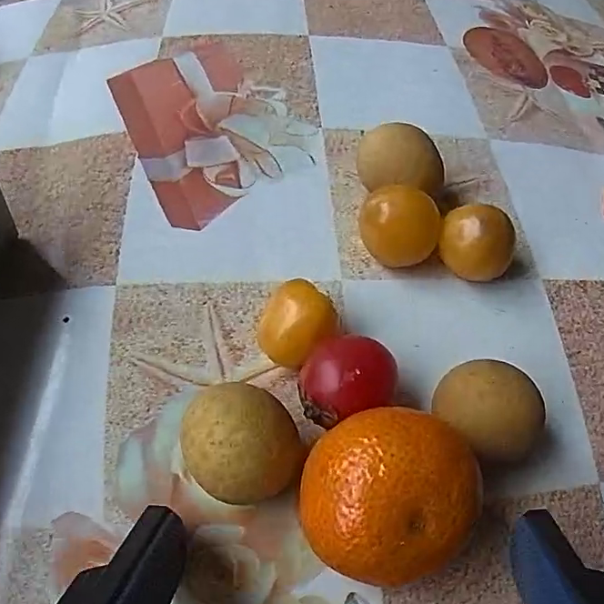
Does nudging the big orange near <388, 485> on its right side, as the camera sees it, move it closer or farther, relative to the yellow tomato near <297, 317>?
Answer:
Closer.
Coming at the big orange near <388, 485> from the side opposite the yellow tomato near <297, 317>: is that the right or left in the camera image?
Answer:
Right.
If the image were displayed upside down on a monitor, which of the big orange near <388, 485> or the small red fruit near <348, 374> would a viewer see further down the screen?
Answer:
The small red fruit.
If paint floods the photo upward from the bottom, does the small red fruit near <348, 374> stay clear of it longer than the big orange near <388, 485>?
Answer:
Yes.
